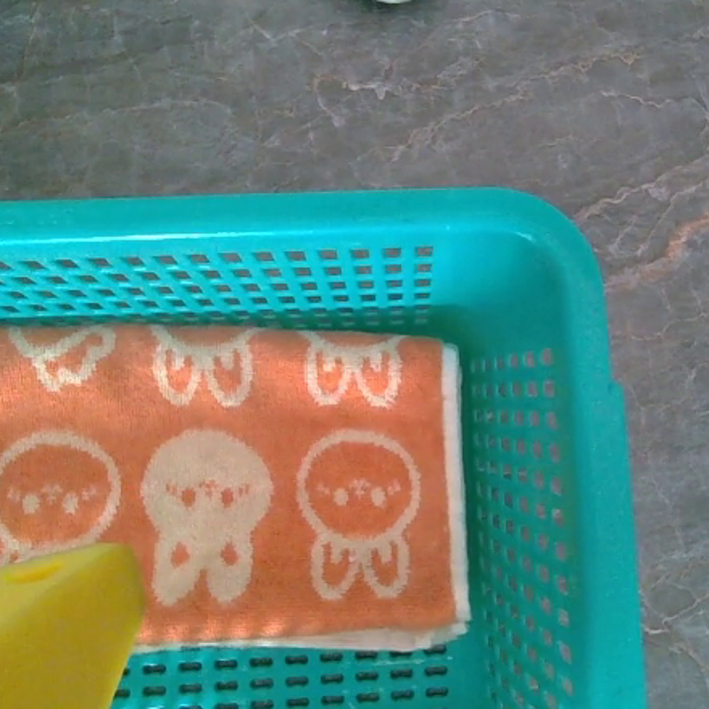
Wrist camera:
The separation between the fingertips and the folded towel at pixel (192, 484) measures 7.3 inches.
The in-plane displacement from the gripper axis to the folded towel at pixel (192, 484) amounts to 4.0 inches to the left and 3.7 inches down.
